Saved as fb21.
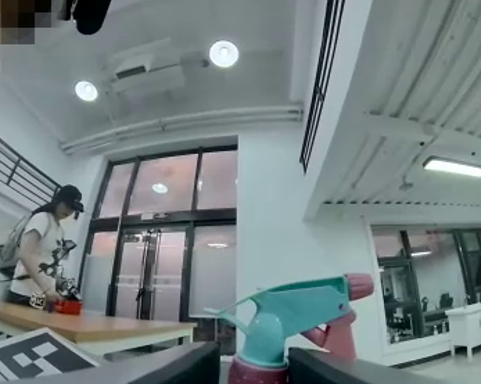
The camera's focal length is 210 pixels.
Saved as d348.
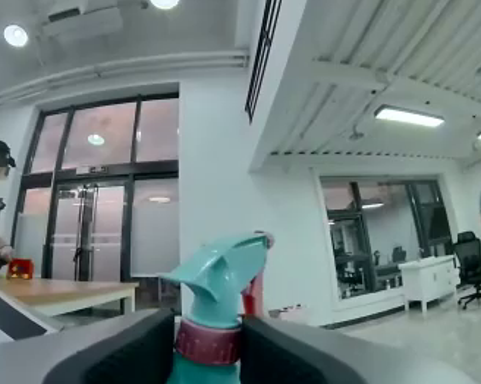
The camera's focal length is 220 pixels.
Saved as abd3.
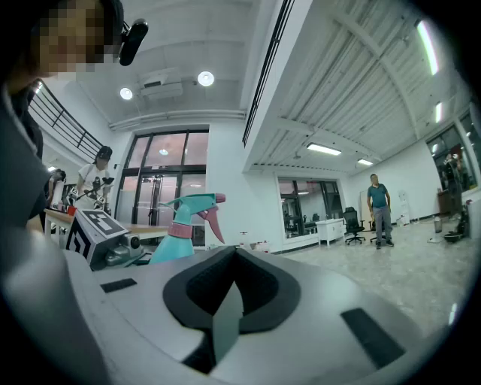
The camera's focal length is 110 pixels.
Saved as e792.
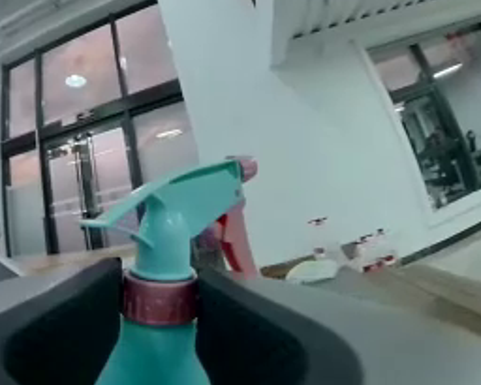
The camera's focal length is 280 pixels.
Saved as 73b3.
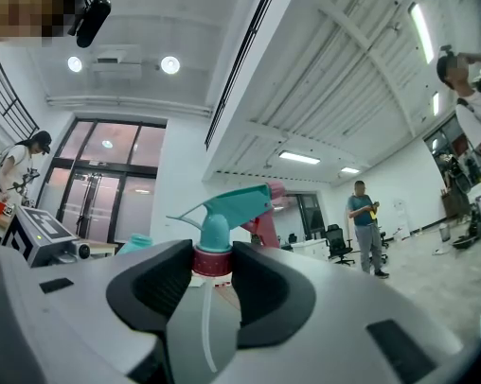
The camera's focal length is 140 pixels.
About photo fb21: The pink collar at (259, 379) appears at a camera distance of 0.08m.
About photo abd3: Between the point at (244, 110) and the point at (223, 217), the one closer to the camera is the point at (223, 217).
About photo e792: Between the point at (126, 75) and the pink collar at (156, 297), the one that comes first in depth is the pink collar at (156, 297).
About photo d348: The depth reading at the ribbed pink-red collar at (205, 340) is 0.09m.
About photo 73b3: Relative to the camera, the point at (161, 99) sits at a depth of 3.15m.
